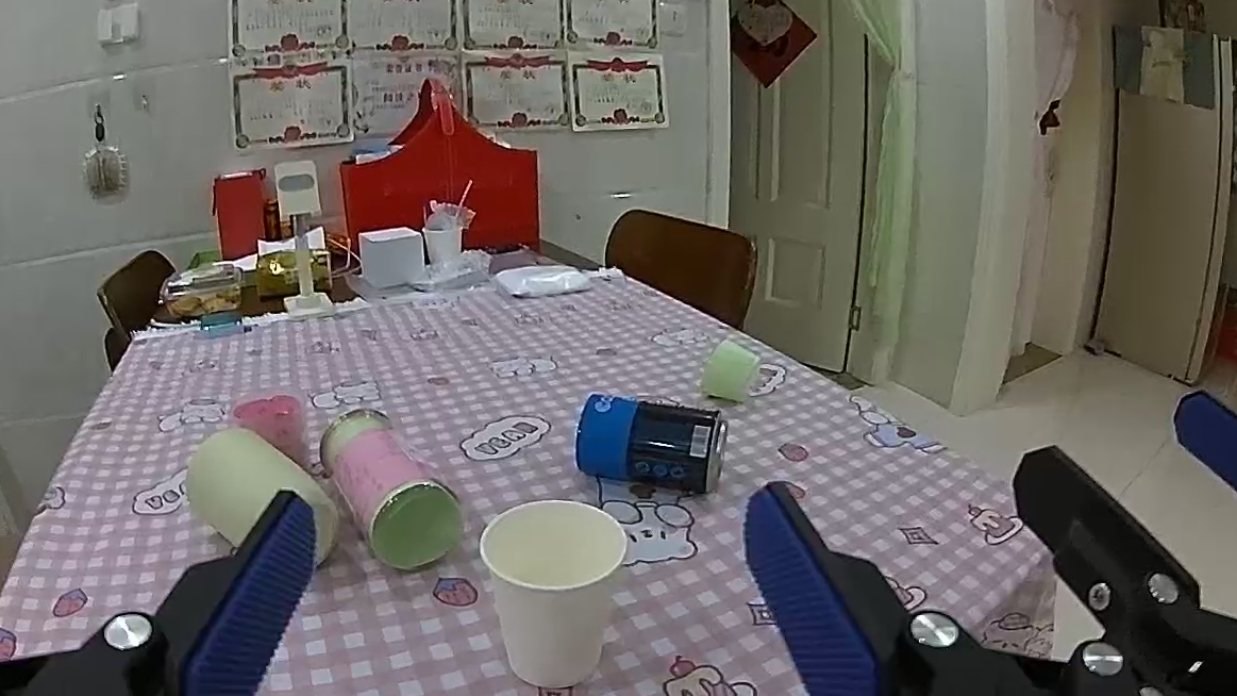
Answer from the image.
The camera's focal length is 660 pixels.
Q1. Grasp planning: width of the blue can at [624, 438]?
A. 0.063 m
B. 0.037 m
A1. A

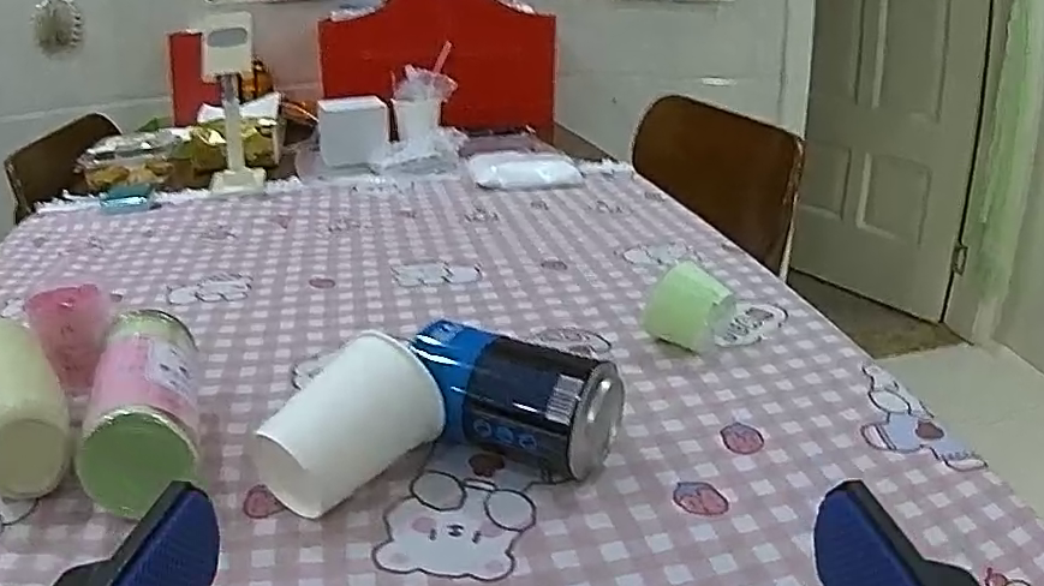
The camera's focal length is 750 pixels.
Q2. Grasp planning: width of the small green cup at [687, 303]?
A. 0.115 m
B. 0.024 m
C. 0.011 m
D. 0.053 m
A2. D

